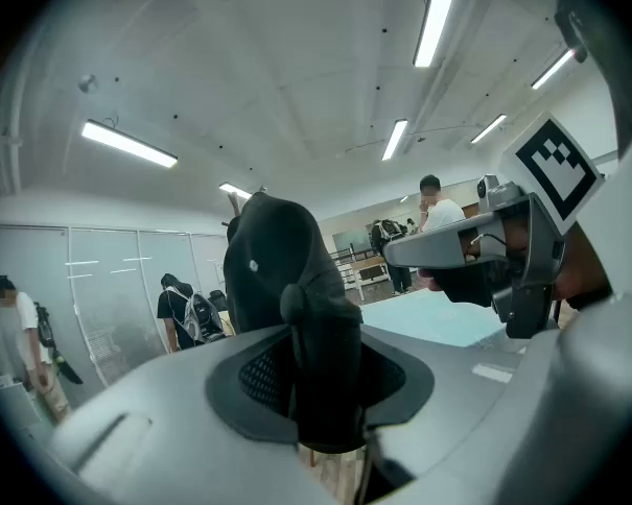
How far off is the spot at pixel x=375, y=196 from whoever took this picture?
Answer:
Approx. 4.04 meters
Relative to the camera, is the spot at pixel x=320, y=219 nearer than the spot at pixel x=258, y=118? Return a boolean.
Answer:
False
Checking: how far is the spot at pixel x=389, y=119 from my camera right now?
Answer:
Approx. 2.51 meters
